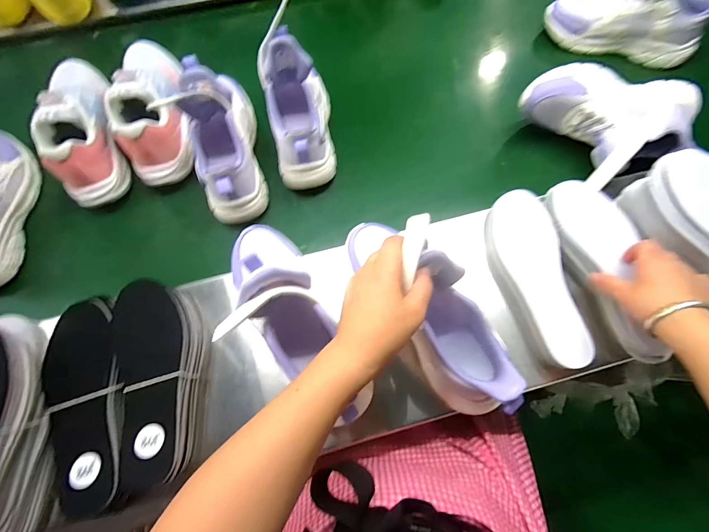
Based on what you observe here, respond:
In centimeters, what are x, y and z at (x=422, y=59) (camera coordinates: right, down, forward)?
(12.5, -38.1, 62.2)

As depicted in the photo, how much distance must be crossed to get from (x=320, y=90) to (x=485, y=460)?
588 mm

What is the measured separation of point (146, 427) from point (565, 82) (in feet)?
2.208

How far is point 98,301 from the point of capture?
1.237 ft

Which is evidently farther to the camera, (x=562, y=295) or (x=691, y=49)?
(x=691, y=49)

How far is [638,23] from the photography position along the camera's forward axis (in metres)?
0.561

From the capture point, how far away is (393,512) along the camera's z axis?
27.7 centimetres

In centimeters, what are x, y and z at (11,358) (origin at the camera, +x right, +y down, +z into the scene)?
(-33.8, 9.1, 33.3)

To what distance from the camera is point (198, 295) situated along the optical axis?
1.427 ft

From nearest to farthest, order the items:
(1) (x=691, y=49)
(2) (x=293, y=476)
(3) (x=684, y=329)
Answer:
(2) (x=293, y=476), (3) (x=684, y=329), (1) (x=691, y=49)

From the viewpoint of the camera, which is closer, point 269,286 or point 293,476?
point 293,476

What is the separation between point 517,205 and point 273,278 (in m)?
0.335

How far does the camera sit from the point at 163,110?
1.562ft

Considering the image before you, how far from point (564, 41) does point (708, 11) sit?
19.1cm

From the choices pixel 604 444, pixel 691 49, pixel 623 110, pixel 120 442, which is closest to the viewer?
pixel 120 442

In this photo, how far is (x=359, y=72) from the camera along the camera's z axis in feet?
1.949

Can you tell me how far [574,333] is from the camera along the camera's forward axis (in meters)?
0.398

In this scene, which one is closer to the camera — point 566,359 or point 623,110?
point 566,359

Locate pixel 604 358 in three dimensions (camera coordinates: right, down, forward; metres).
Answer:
(0.315, 0.116, 0.426)

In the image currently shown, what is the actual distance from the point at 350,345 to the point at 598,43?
72.5 centimetres

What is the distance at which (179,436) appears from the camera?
13.73 inches

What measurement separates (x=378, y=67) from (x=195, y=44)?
1.191 ft

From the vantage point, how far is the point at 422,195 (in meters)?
0.546
